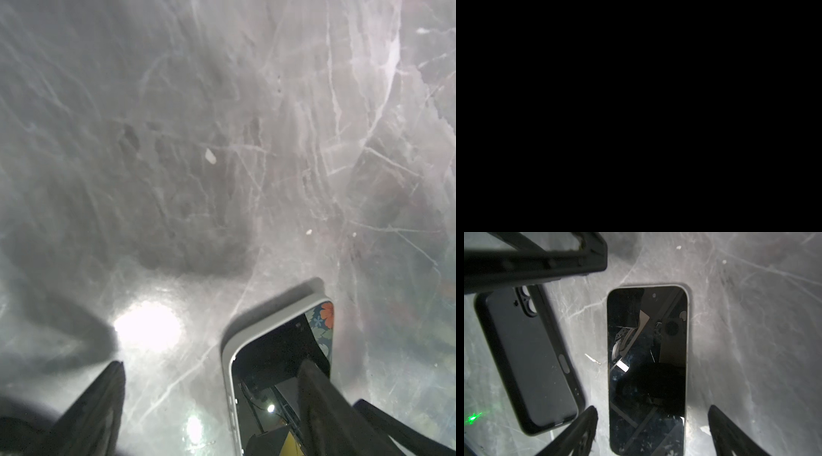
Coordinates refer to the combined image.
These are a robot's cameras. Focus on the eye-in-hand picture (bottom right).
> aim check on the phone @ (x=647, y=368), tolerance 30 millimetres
Yes.
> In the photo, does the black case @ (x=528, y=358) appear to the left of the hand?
Yes.
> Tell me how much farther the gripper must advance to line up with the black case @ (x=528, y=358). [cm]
5.2
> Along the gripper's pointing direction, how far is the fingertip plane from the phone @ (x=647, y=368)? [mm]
33
